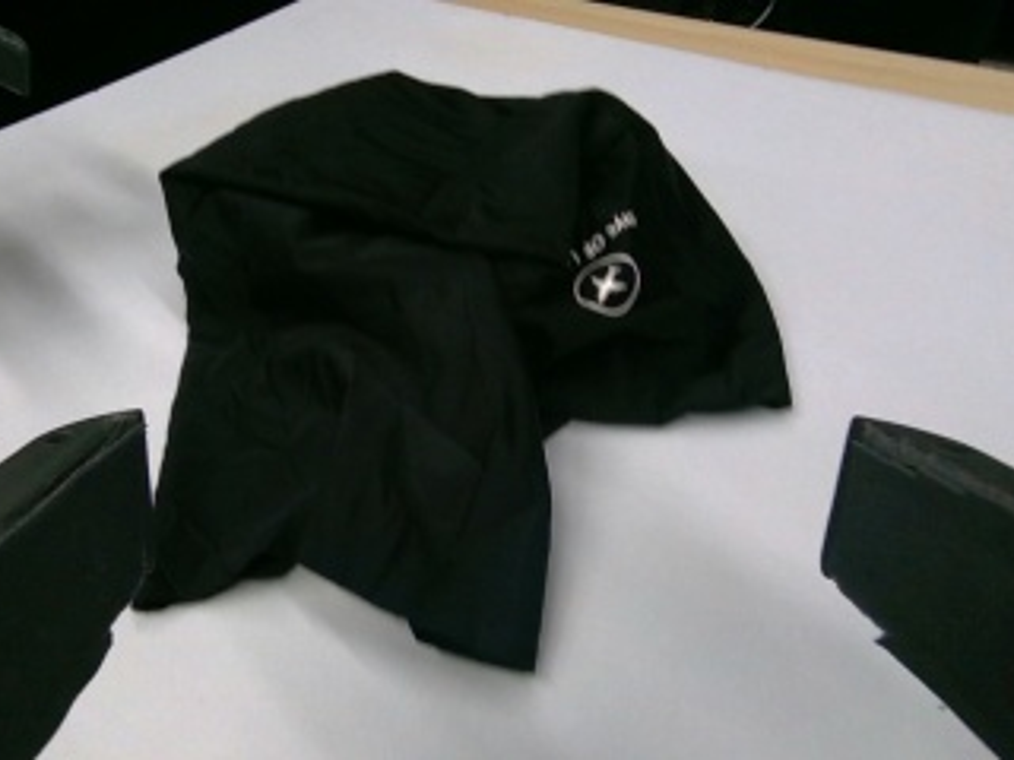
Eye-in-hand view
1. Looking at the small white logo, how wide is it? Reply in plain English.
Width-wise, the small white logo comes in at 2.2 cm.
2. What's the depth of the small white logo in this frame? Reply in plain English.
Along the camera's viewing axis, the small white logo is 22.9 cm out.
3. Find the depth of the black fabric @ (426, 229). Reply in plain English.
The camera's distance to the black fabric @ (426, 229) comes out to 23.0 cm.
